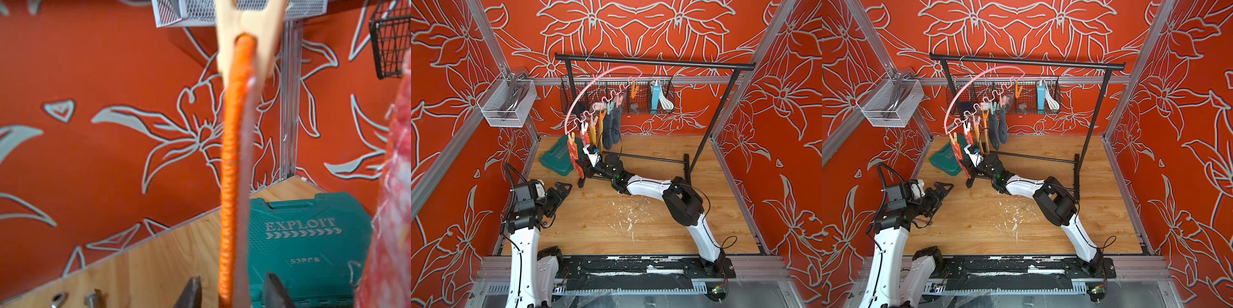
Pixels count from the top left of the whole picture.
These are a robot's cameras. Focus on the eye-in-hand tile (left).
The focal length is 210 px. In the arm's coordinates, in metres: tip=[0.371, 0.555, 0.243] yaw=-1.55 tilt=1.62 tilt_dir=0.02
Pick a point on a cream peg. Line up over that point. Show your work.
Cream peg: at (247, 17)
Going straight down, the gripper lands at: (234, 286)
Offset right in the image ≈ 0.012 m
Offset up in the image ≈ 0.012 m
Image right, in the arm's axes = (cos(yaw), sin(yaw)) = (cos(-1.55), sin(-1.55)) = (0.021, -1.000)
Image up, in the arm's axes = (-sin(yaw), cos(yaw)) = (1.000, 0.021)
Move = offset right × image right + offset up × image up = 0.012 × (0.021, -1.000) + 0.012 × (1.000, 0.021) = (0.012, -0.012) m
Target = tip + move = (0.371, 0.555) + (0.012, -0.012) = (0.383, 0.543) m
Length of the move = √(0.012² + (-0.012)²) = 0.017 m
Lined up to begin with (within 0.02 m)? 0.017 < 0.02, so yes
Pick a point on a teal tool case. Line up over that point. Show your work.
Teal tool case: at (307, 243)
Going straight down, the gripper lands at: (234, 286)
Offset right in the image ≈ 0.098 m
Offset up in the image ≈ 0.182 m
Image right, in the arm's axes = (cos(yaw), sin(yaw)) = (cos(-1.55), sin(-1.55)) = (0.021, -1.000)
Image up, in the arm's axes = (-sin(yaw), cos(yaw)) = (1.000, 0.021)
Move = offset right × image right + offset up × image up = 0.098 × (0.021, -1.000) + 0.182 × (1.000, 0.021) = (0.184, -0.094) m
Target = tip + move = (0.371, 0.555) + (0.184, -0.094) = (0.555, 0.461) m
Length of the move = √(0.184² + (-0.094)²) = 0.207 m
Lined up to begin with (within 0.02 m)? 0.207 ≥ 0.02, so no
